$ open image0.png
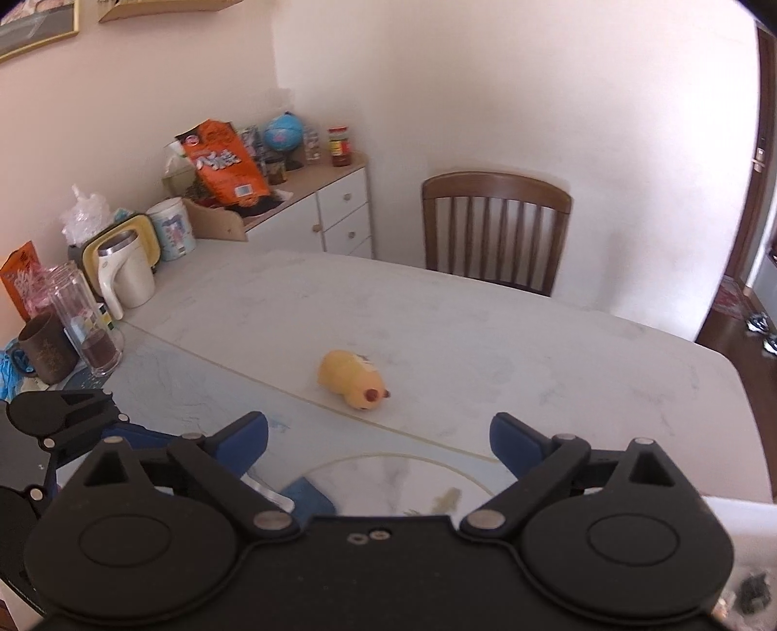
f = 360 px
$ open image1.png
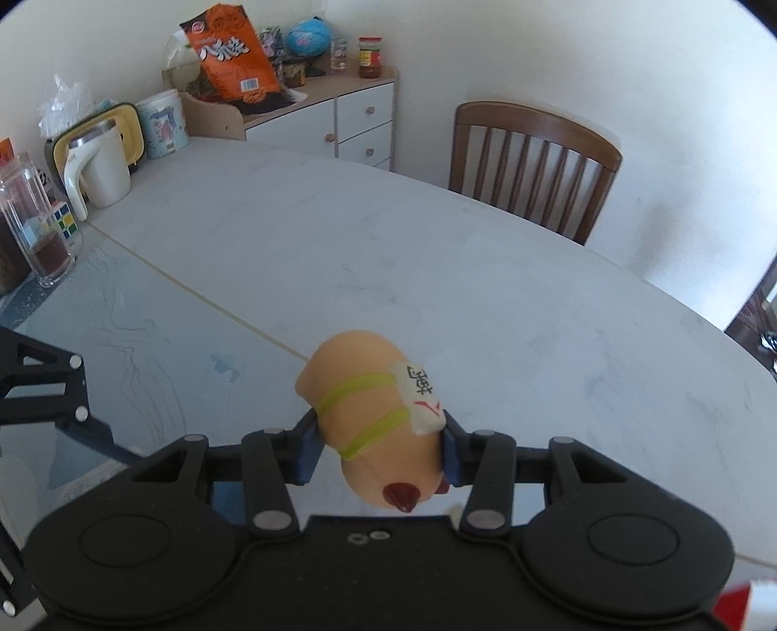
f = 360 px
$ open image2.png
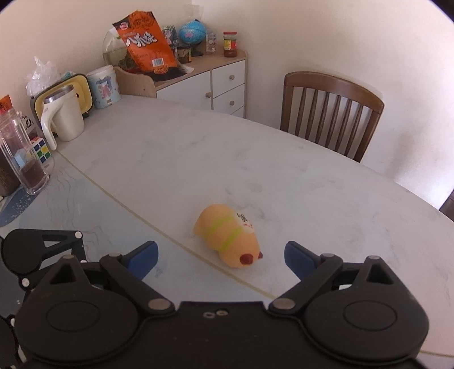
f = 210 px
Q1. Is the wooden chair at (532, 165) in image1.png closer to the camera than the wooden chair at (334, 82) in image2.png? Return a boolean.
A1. False

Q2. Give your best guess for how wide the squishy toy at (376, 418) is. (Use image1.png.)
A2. About 3.9 centimetres

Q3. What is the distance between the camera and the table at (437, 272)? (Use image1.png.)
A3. About 33.8 centimetres

